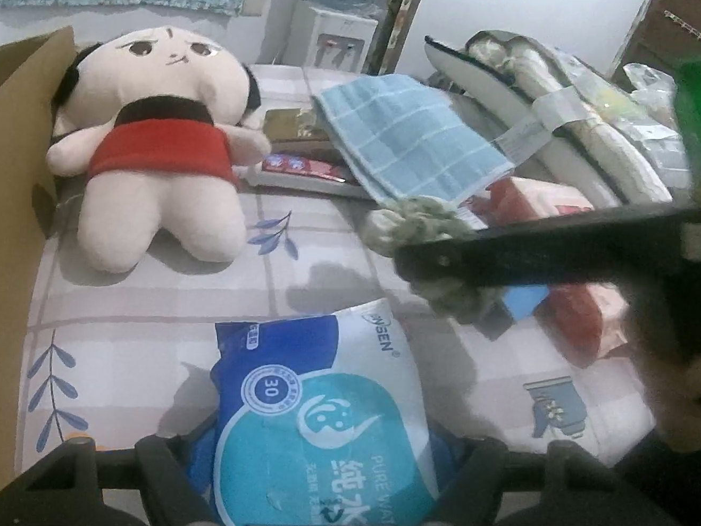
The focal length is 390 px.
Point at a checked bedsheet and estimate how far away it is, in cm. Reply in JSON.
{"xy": [147, 307], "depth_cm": 20.7}
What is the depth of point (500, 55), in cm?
40.4
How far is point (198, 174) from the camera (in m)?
0.21
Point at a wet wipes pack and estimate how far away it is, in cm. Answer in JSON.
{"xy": [317, 418], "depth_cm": 11.7}
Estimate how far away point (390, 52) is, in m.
1.31
